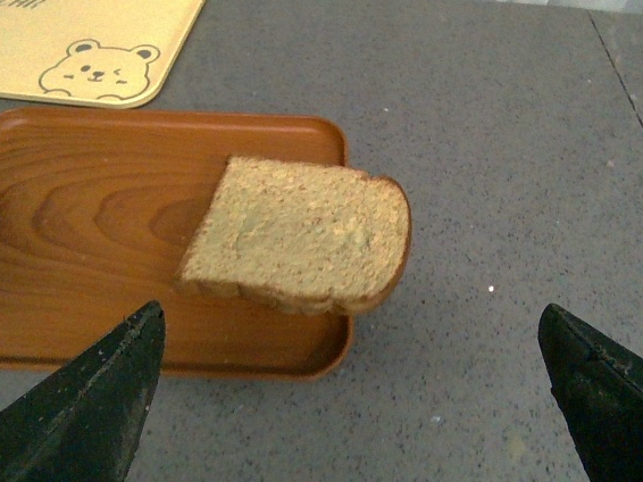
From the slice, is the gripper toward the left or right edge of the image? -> Right
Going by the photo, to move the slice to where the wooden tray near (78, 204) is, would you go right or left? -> Left
